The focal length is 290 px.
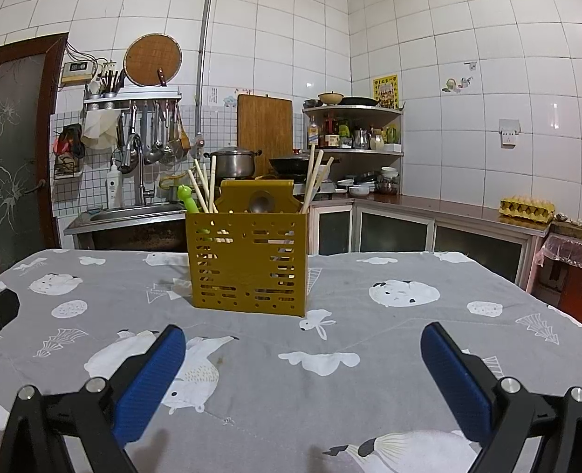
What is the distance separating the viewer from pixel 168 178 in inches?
60.70

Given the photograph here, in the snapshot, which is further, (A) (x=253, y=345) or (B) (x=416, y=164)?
(B) (x=416, y=164)

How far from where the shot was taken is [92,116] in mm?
1139

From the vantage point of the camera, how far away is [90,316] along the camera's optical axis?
0.311 m

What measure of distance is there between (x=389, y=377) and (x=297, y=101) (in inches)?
82.98

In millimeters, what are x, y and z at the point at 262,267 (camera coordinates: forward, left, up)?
(345, 35, -37)

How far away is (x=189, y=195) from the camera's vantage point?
0.337 metres

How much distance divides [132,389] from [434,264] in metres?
0.557

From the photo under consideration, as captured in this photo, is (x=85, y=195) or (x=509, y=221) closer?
(x=509, y=221)

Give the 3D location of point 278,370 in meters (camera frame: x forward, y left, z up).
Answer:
(0.247, 0.012, -0.124)

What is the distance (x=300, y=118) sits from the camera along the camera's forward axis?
2.037 meters

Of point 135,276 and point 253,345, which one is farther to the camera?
point 135,276

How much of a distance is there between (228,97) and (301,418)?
189.0cm

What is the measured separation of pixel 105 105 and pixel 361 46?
206.4cm

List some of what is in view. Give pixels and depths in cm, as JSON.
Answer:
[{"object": "grey animal-print tablecloth", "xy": [346, 382], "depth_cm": 22.7}, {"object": "yellow slotted plastic utensil caddy", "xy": [248, 260], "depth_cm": 34.5}]

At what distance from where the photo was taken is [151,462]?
13.2cm

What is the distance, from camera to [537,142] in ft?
3.675

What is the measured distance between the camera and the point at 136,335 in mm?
288
